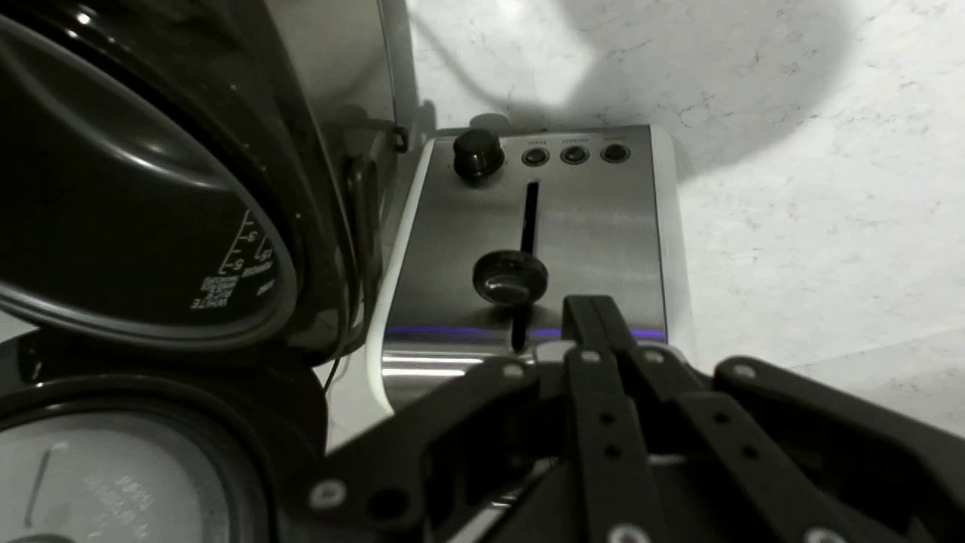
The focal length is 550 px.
Operator: What does the round black lever knob at <510, 276> measure across? [centimeters]
Robot: about 3.2 centimetres
Operator: At what distance from the camera does the round black lever knob at <510, 276> appear? [centimeters]
Robot: about 23.3 centimetres
